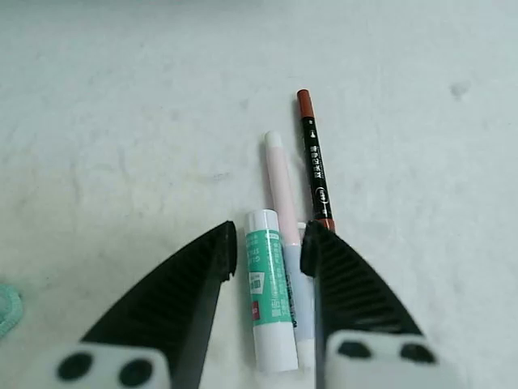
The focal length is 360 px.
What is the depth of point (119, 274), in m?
0.227
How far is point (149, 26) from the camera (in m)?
0.325
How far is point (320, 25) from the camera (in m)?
0.350
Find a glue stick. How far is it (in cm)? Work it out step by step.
Position in the image: (265, 292)
Edge pixels: (258, 210), (278, 372)
Span in the image = sqrt((278 - 258)^2 + (372 - 210)^2) = 163 px
Actual span: about 9.6 cm
Depth = focal length * actual span / span in the image = 360 * 9.6 / 163 = 21.2 cm
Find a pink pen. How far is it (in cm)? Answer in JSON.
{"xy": [279, 179], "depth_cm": 26.5}
